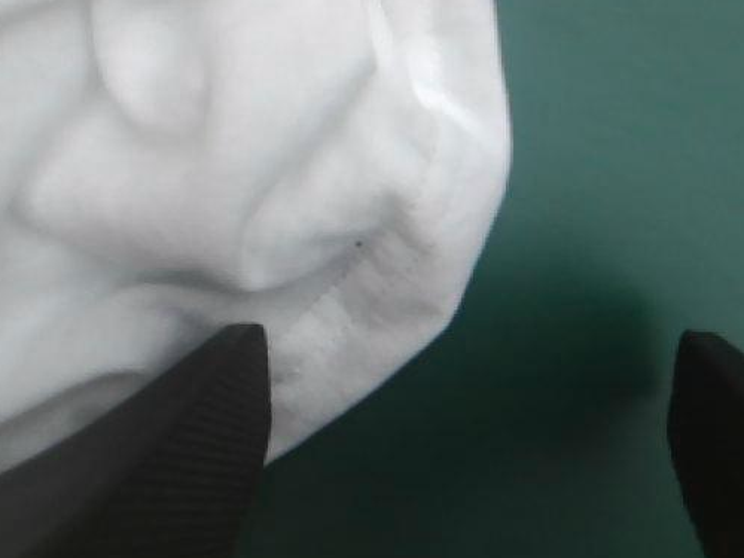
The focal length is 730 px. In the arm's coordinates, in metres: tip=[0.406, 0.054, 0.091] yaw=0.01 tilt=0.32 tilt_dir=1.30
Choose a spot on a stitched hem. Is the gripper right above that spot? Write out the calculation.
Stitched hem: pixel (390, 252)
Going straight down, the gripper lands at: (467, 364)
Error right in the picture ≈ -0.014 m
Error up in the picture ≈ 0.021 m
Picture right, in the arm's axes = (cos(yaw), sin(yaw)) = (cos(0.01), sin(0.01)) = (1.000, 0.010)
Picture up, in the arm's axes = (-sin(yaw), cos(yaw)) = (-0.010, 1.000)
Move = error right × picture right + error up × picture up = -0.014 × (1.000, 0.010) + 0.021 × (-0.010, 1.000) = (-0.014, 0.021) m
Goal = tip + move = (0.406, 0.054) + (-0.014, 0.021) = (0.392, 0.075) m
Distance to move = √((-0.014)² + 0.021²) = 0.025 m
Lined up (within 0.02 m)? 0.025 ≥ 0.02, so no
